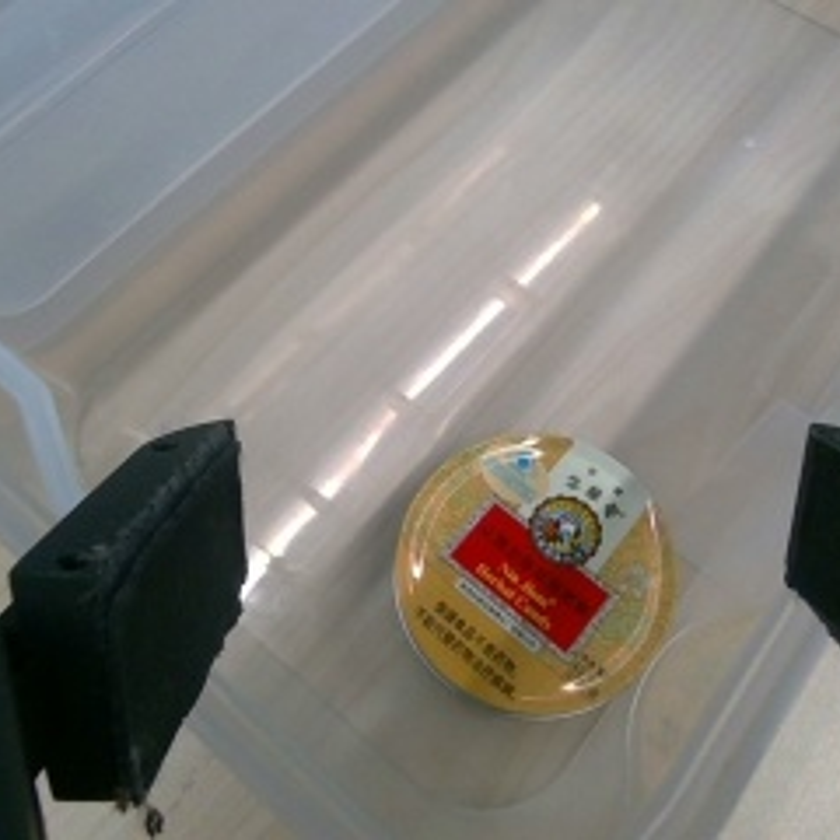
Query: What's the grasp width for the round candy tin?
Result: 6.9 cm
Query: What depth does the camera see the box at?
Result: It's about 25.9 cm away.
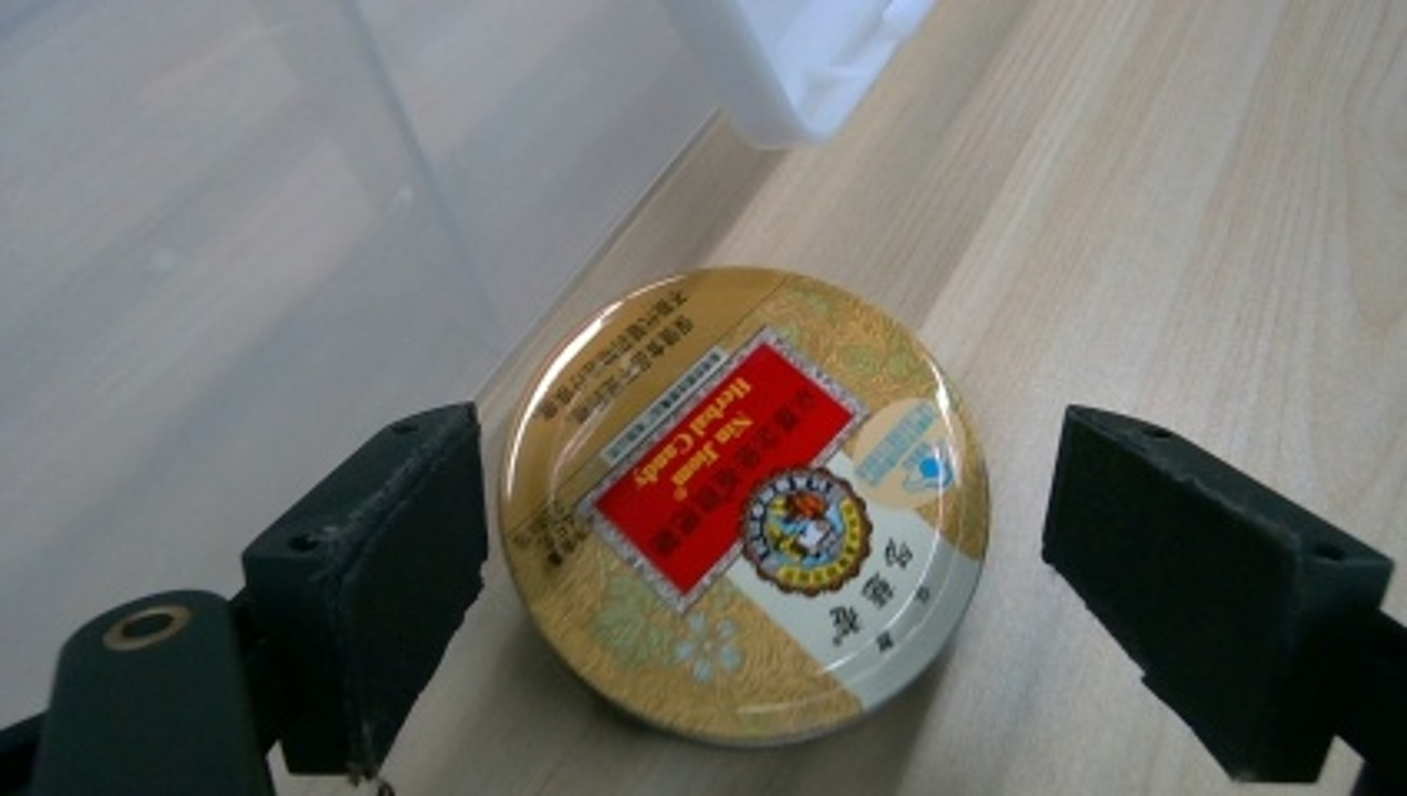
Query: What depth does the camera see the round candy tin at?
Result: It's about 10.3 cm away.
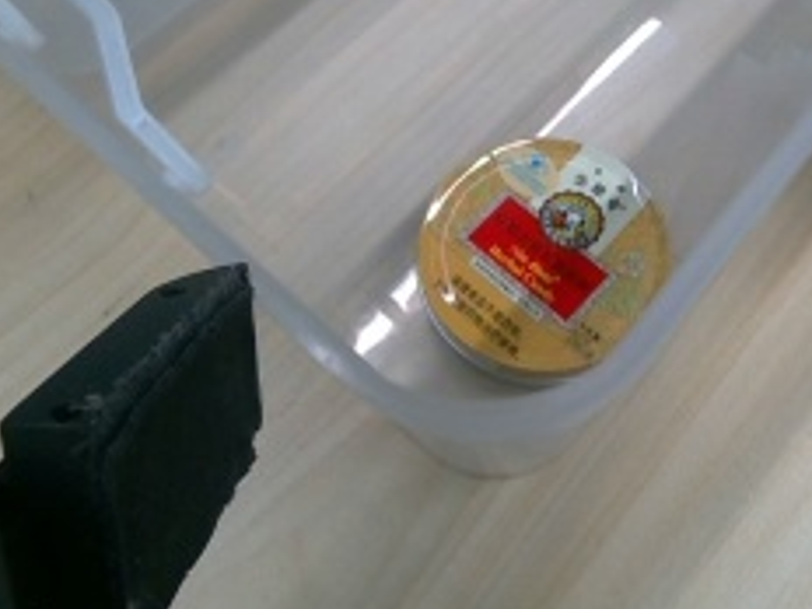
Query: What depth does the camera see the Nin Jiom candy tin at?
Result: It's about 21.0 cm away.
